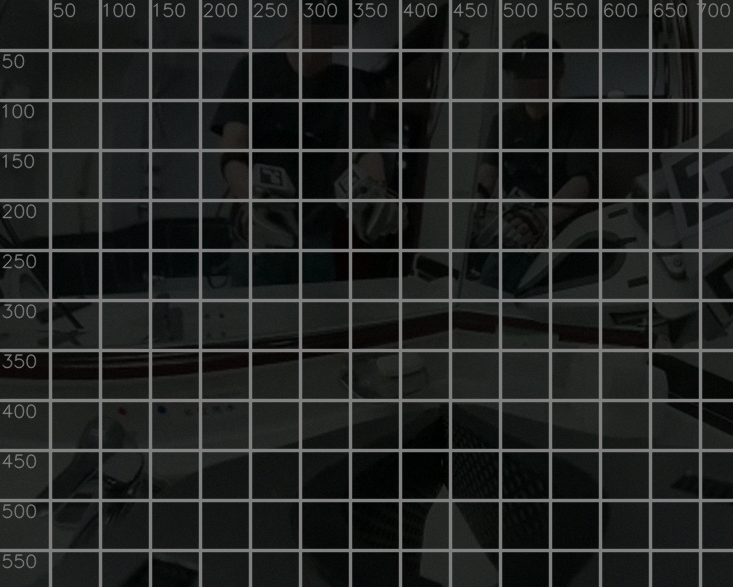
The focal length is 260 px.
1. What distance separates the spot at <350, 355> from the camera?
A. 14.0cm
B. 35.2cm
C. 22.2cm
B.
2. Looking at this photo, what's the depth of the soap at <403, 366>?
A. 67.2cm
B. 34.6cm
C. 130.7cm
B.
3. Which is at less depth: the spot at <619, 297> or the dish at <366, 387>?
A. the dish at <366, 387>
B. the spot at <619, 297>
B.
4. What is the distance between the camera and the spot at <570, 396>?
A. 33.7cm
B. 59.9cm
A.
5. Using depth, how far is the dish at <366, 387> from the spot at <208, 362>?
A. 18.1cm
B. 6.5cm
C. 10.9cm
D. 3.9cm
A.
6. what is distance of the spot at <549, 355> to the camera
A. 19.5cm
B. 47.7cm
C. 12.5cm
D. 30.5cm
D.
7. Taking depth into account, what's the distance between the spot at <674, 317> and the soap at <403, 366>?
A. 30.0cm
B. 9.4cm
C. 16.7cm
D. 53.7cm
A.
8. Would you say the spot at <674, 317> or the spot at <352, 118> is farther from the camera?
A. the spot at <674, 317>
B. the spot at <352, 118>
B.
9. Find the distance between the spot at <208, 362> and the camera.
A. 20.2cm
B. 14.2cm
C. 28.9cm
C.
